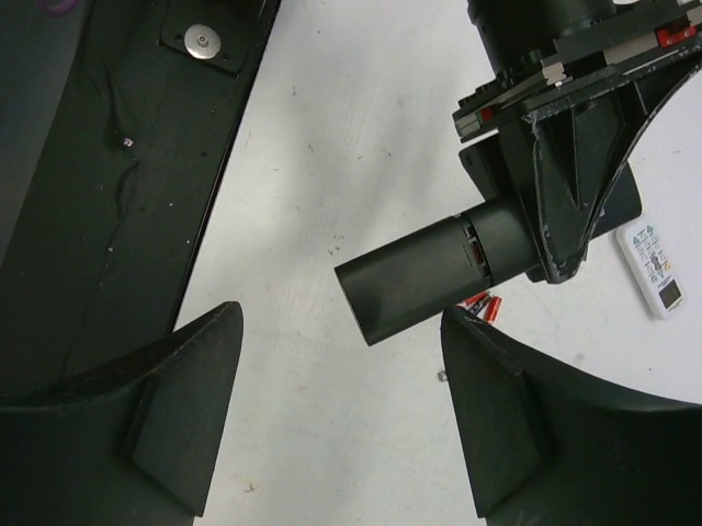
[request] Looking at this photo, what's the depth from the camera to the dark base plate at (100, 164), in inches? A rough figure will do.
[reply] 14 in.
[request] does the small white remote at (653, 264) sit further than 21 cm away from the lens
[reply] Yes.
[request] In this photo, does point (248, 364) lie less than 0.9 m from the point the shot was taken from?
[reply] Yes.
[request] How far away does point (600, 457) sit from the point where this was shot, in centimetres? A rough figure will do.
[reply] 6 cm.
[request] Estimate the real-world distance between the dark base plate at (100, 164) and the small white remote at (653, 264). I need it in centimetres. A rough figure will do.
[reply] 59 cm.
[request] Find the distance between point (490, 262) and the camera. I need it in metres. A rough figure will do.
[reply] 0.20 m.
